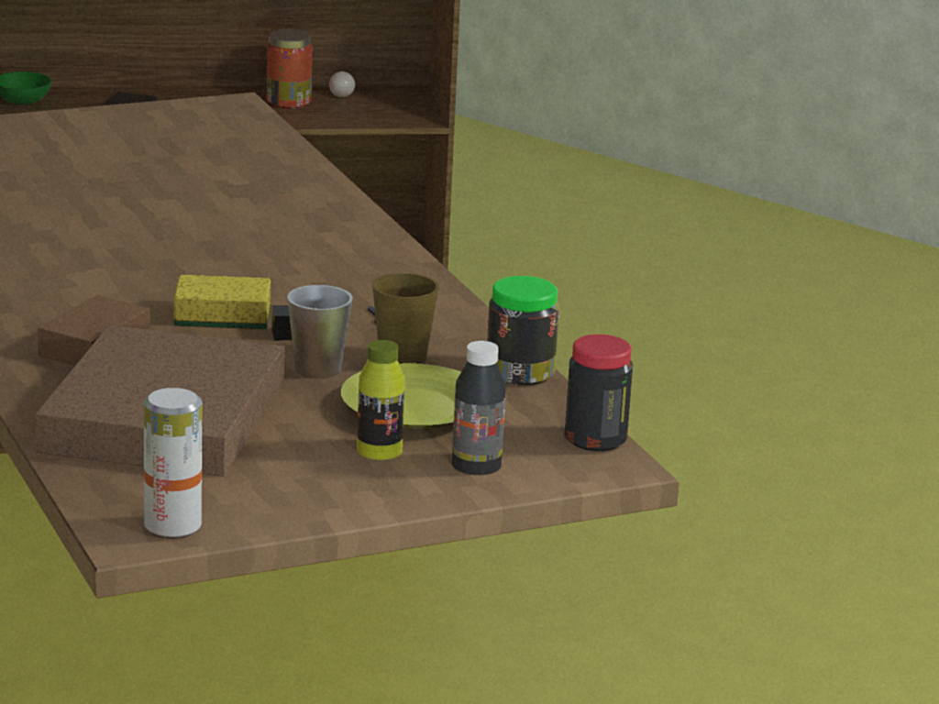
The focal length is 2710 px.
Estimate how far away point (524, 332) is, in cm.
285.0
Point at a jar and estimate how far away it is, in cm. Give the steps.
Position in the image: (524, 328)
Edge pixels: (519, 385), (525, 276)
Size in the image = √((525 - 519)² + (385 - 276)²) = 109 px
Actual size ≈ 11.6 cm
Depth = focal length · actual size / size in the image = 2710 · 11.6 / 109 = 288.4 cm
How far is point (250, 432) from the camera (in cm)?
273.8
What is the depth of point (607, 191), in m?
5.84
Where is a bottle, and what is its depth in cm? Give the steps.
Position in the image: (479, 412)
Edge pixels: (475, 474), (483, 341)
Size in the image = √((483 - 475)² + (474 - 341)²) = 133 px
Actual size ≈ 13.3 cm
Depth = focal length · actual size / size in the image = 2710 · 13.3 / 133 = 271.0 cm
